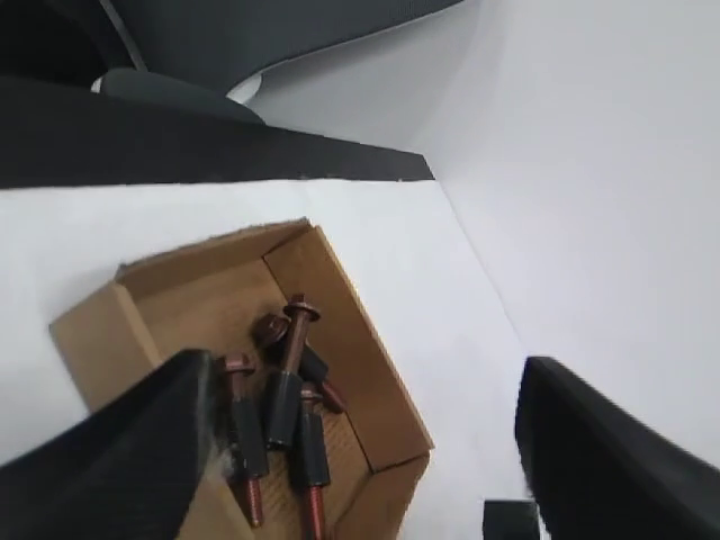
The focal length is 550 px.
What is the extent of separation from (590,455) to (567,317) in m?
0.651

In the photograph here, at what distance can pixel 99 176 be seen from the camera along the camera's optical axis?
9.65 inches

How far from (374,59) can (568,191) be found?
31.9 centimetres

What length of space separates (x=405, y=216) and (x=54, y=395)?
1.354 ft

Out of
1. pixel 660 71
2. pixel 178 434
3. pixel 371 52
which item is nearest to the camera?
pixel 178 434

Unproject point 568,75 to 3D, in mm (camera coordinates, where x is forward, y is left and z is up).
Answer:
(673, -250, 205)

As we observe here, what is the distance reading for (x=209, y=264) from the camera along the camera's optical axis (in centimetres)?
25.4

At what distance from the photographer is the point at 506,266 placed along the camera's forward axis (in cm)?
71.9

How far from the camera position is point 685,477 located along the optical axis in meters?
0.074

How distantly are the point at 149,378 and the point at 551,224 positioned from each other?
656 millimetres

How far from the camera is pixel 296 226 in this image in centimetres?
29.2

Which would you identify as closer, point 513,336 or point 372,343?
point 372,343

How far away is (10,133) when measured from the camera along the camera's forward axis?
0.218m

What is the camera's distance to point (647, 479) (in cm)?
7.3

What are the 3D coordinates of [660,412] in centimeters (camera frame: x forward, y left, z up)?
(66.5, -35.5, -19.7)

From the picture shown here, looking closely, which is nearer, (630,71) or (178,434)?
(178,434)

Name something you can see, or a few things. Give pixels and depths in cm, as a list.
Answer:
- box (339, 305): 30.8 cm

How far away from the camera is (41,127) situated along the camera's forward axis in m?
0.230
